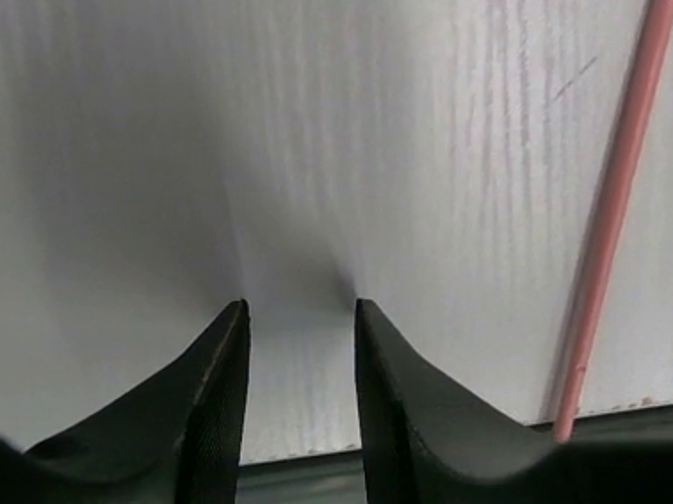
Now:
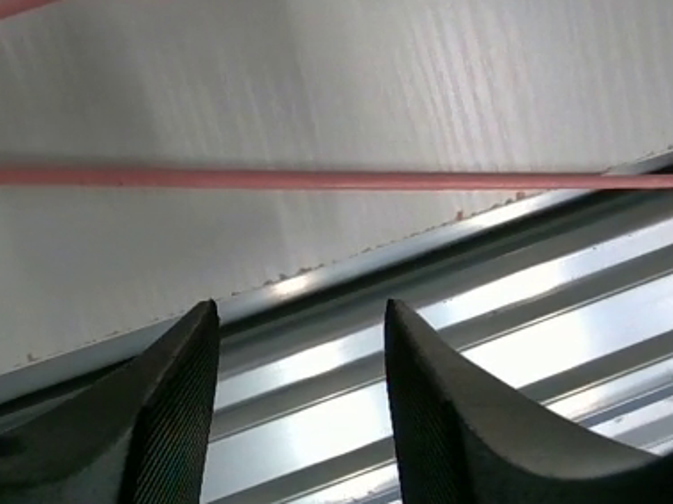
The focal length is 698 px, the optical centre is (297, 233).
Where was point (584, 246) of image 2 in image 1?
out of view
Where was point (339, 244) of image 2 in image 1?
hidden
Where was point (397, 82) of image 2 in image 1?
[551, 270]
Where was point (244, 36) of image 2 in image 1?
[400, 195]
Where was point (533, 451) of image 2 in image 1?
on the gripper
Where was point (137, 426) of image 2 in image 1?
on the gripper
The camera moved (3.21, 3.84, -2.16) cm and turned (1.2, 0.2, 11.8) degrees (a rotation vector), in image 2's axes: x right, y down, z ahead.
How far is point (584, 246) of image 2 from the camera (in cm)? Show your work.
In image 1: out of view, so can't triangulate
Depth ~ 20.0 cm
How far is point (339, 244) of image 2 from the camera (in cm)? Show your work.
In image 1: hidden, so can't triangulate
Depth ~ 19.0 cm
